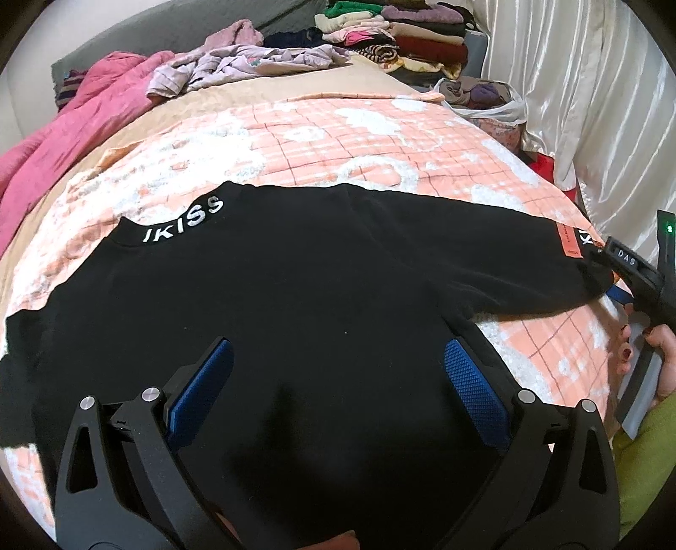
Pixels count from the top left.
> I'd like to know the distance between pixel (266, 398) and the peach checked blanket at (338, 143). Measure in centimetres. Tell me briefly.
~33.0 cm
> How far is the peach checked blanket at (338, 143) from me, looking through this camera in centimetres? Tell me briefly.
Roughly 34.2 cm.
> Tell me the distance from the viewpoint to the black sweatshirt at (295, 305). Measure in centimetres. Tell me briefly.
About 18.0 cm from the camera.
